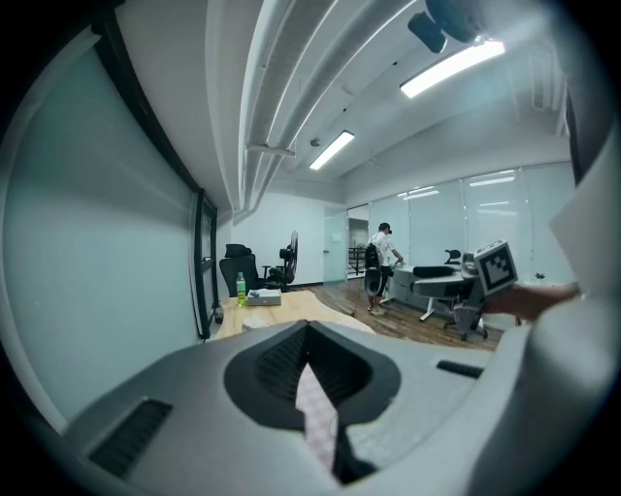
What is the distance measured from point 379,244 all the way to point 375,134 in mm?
2098

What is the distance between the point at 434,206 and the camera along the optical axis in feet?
6.805

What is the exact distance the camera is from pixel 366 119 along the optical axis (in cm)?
188.6

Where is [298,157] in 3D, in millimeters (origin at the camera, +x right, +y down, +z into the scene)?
(-268, -1979, 2860)

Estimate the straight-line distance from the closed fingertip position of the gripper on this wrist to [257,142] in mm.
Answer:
1247

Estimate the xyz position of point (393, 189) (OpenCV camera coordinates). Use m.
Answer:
(1.773, -1.275, 2.774)

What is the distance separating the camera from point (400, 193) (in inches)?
104.33

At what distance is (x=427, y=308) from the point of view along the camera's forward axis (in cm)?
212.7

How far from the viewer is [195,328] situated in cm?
117.0

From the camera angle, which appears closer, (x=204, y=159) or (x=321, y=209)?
(x=204, y=159)

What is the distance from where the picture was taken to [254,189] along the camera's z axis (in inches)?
124.11

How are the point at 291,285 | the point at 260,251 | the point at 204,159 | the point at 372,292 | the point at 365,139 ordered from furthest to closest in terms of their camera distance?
1. the point at 291,285
2. the point at 260,251
3. the point at 365,139
4. the point at 372,292
5. the point at 204,159

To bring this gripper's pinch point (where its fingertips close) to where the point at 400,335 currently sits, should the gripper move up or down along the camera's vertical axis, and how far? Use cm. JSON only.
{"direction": "down", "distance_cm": 108.8}

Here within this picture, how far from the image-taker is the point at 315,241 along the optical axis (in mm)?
3848

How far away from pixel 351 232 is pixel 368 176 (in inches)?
66.61

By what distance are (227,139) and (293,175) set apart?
2.841 meters

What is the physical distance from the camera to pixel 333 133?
230.4 centimetres

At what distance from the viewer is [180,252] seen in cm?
101.7

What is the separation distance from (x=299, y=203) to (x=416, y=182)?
2.657 metres

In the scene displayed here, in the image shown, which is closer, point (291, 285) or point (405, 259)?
point (405, 259)

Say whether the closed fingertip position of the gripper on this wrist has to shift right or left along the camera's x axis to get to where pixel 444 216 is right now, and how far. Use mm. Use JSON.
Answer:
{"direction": "right", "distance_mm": 2240}

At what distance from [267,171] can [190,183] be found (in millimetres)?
784

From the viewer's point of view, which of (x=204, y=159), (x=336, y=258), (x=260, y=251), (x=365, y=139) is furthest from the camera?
(x=336, y=258)

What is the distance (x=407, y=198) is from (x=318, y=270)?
107.32 inches

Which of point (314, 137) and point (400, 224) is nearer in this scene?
point (314, 137)

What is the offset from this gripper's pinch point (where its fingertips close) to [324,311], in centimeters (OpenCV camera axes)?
(8.3, 36.5, 81.3)

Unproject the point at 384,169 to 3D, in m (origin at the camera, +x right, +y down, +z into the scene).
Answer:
(1.695, -1.831, 2.908)
